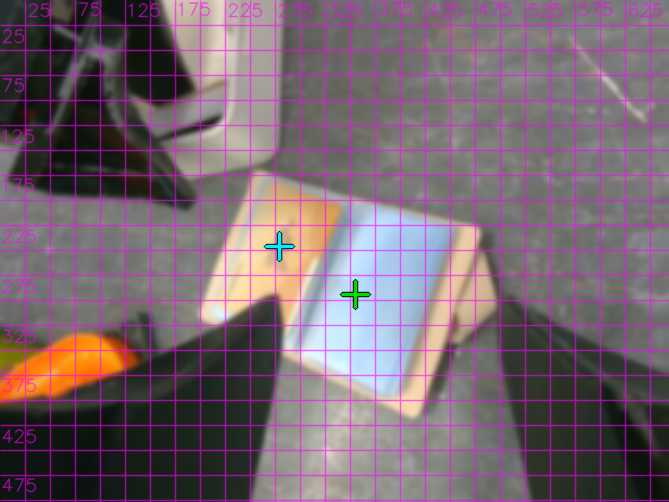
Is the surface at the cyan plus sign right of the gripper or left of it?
Looks like left.

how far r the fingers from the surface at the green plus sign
That's about 10.5 centimeters.

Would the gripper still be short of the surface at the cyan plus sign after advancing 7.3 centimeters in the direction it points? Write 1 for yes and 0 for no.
1

